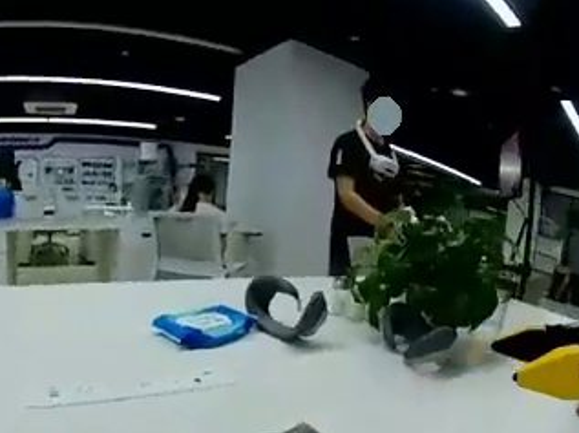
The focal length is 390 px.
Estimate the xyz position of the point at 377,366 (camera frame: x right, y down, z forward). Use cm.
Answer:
(16.4, 25.5, 64.1)

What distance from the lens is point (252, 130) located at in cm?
408.7

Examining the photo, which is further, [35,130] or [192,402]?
[35,130]

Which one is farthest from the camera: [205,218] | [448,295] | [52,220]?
[52,220]

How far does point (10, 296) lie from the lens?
28.35 inches

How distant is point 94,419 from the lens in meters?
0.35

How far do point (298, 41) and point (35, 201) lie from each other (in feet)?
9.79

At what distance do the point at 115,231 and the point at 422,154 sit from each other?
501.9 cm

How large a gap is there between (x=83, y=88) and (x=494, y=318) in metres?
6.04

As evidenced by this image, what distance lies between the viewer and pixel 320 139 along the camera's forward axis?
371.8 cm

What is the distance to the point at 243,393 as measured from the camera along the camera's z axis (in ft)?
1.58

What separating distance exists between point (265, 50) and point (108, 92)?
2777 millimetres

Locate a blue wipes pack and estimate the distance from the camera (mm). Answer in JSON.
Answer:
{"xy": [203, 329], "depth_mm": 643}

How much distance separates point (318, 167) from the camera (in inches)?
144.67

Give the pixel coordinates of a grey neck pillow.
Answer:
(284, 306)

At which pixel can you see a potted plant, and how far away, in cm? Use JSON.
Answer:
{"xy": [431, 271], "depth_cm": 75.2}

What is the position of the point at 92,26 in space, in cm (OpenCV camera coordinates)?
(-189.6, -212.7, 336.3)

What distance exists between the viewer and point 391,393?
540 millimetres

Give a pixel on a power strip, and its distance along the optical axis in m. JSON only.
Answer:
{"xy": [119, 386], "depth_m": 0.438}

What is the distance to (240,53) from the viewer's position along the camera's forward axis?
4.25 meters

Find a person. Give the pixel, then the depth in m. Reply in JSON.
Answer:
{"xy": [366, 190], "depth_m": 1.732}

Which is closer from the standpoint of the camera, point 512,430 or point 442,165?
point 512,430
